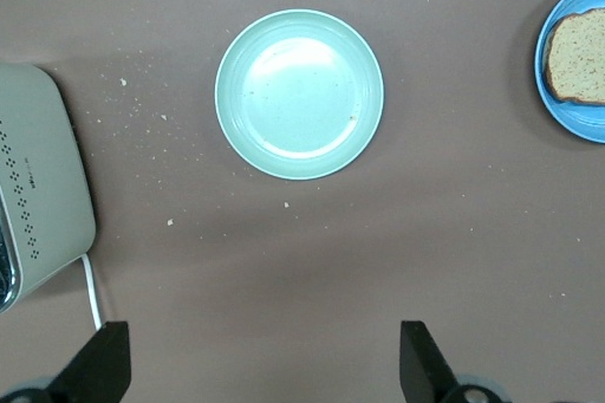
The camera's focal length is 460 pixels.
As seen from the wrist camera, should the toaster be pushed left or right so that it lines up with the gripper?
right
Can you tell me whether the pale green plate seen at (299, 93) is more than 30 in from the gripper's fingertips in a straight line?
no
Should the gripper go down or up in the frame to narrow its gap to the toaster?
up
